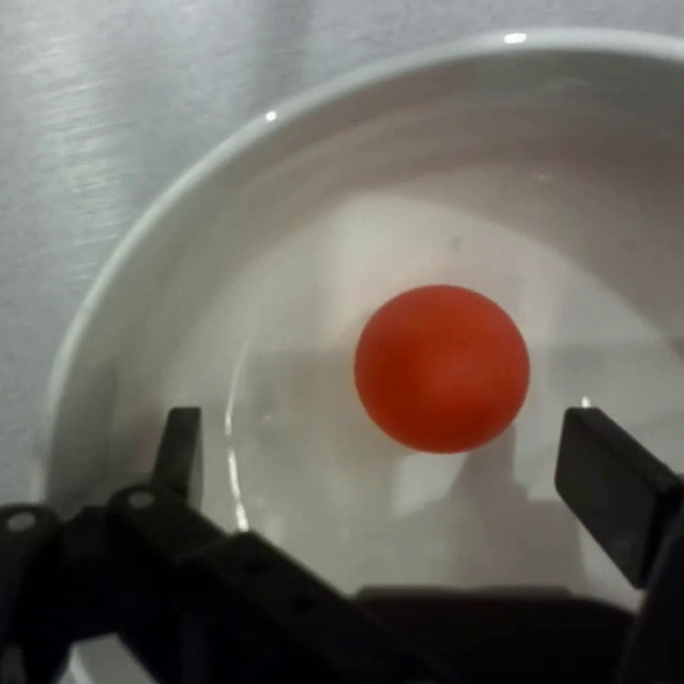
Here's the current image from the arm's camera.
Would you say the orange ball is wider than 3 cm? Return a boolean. true
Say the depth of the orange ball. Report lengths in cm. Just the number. 15.8
